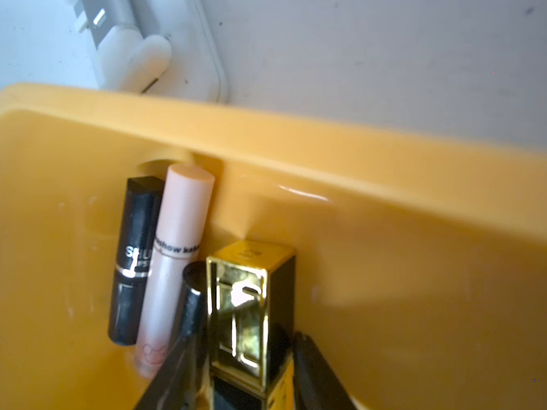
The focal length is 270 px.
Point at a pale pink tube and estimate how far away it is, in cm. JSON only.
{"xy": [189, 182], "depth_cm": 10.2}
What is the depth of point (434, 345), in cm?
7.9
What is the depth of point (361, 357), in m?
0.090
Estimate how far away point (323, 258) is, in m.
0.093
